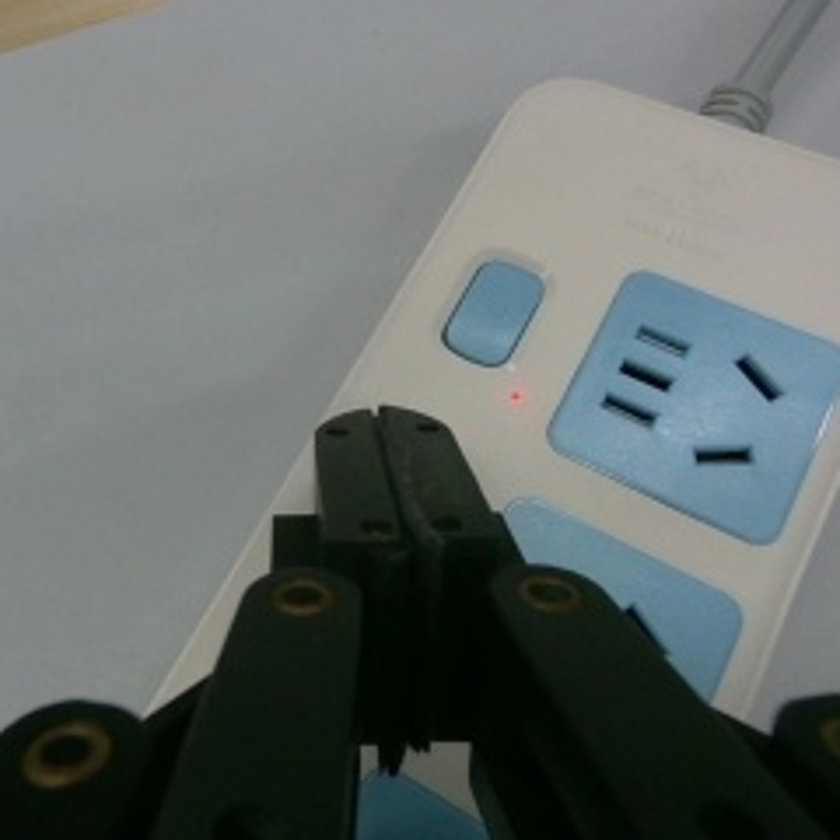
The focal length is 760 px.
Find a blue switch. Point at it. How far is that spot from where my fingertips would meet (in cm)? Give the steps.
Where the fingertips would meet: pixel (379, 471), depth ≈ 11.4 cm
Blue switch: pixel (491, 313), depth ≈ 12.0 cm
Ahead = object depth − fingertip depth = 12.0 − 11.4 = 0.6 cm
Right of the fingertips ≈ 1.8 cm
Down from the fingertips ≈ -2.4 cm
Straight-line distance = √(ahead² + right² + down²) = √(0.6² + 1.8² + (-2.4)²) = 3.1 cm
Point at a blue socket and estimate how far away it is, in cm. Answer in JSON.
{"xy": [705, 400], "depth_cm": 11.1}
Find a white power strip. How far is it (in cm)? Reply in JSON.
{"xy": [698, 211], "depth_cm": 12.2}
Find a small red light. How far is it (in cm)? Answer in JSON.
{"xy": [516, 393], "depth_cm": 11.5}
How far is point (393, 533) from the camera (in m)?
0.077
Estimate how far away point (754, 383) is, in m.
0.110
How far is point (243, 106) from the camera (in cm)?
18.2
